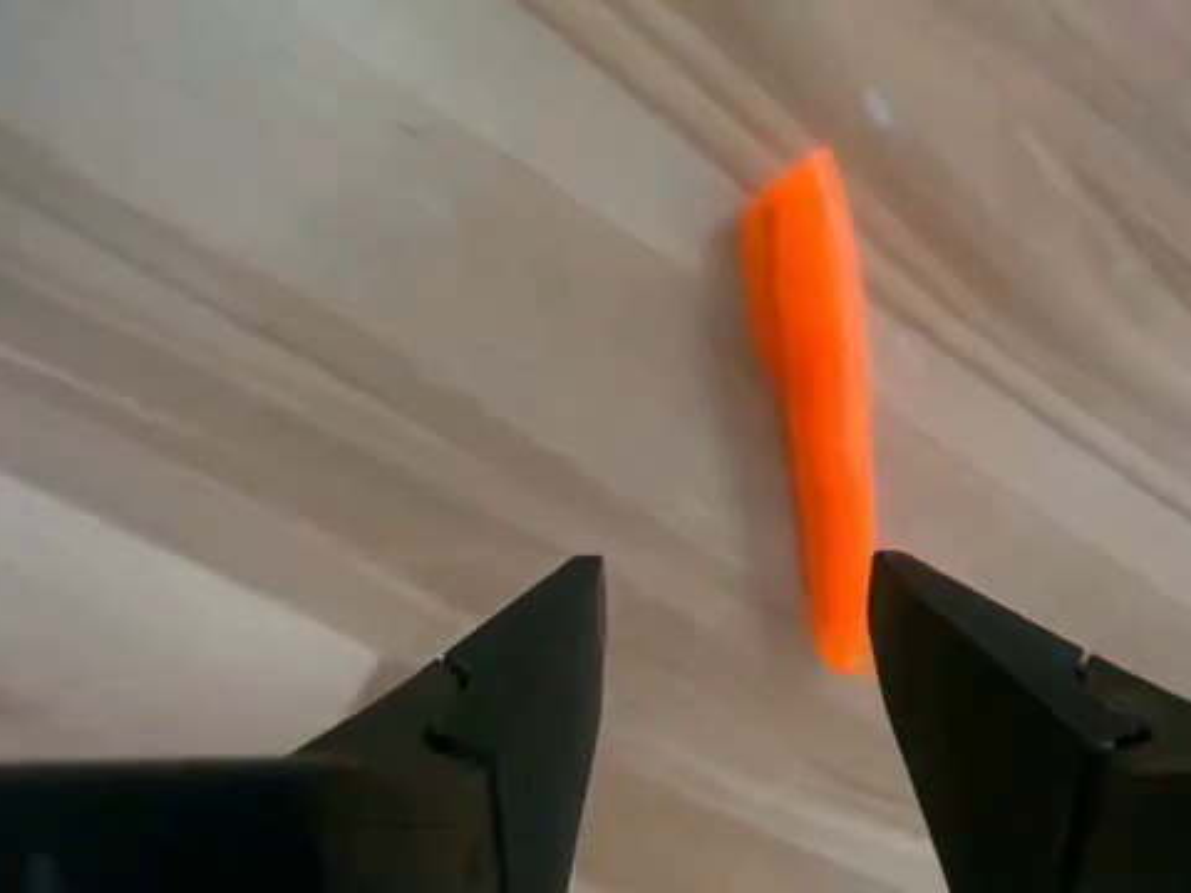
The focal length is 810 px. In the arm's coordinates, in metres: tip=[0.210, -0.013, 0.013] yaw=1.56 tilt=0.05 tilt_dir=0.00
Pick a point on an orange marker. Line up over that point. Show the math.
Orange marker: pixel (800, 249)
Going straight down, the gripper lands at: (730, 486)
Gap right in the image: about 0.009 m
Gap up in the image: about 0.040 m
Image right, in the arm's axes = (cos(yaw), sin(yaw)) = (cos(1.56), sin(1.56)) = (0.011, 1.000)
Image up, in the arm's axes = (-sin(yaw), cos(yaw)) = (-1.000, 0.011)
Move = gap right * image right + gap up * image up = 0.009 * (0.011, 1.000) + 0.040 * (-1.000, 0.011) = (-0.040, 0.009) m
Goal = tip + move = (0.210, -0.013) + (-0.040, 0.009) = (0.170, -0.004) m
Distance to move = sqrt((-0.040)^2 + 0.009^2) = 0.041 m
Lined up before the move (within 0.02 m)? 0.041 >= 0.02, so no
